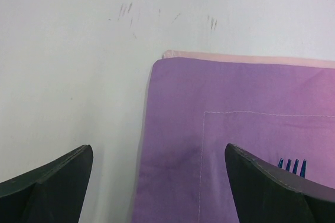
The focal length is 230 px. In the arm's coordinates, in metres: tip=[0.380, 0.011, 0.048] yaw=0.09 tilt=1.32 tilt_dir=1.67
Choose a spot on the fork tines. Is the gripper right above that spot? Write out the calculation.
Fork tines: pixel (296, 166)
Where the gripper would land: (158, 162)
Error right in the picture ≈ 0.101 m
Error up in the picture ≈ -0.003 m
Picture right, in the arm's axes = (cos(yaw), sin(yaw)) = (cos(0.09), sin(0.09)) = (0.996, 0.090)
Picture up, in the arm's axes = (-sin(yaw), cos(yaw)) = (-0.090, 0.996)
Move = error right · picture right + error up · picture up = 0.101 · (0.996, 0.090) + (-0.003) · (-0.090, 0.996) = (0.101, 0.006) m
New position = tip + move = (0.380, 0.011) + (0.101, 0.006) = (0.481, 0.017) m
Distance to move = √(0.101² + 0.006²) = 0.101 m
Lined up (within 0.02 m)? 0.101 ≥ 0.02, so no
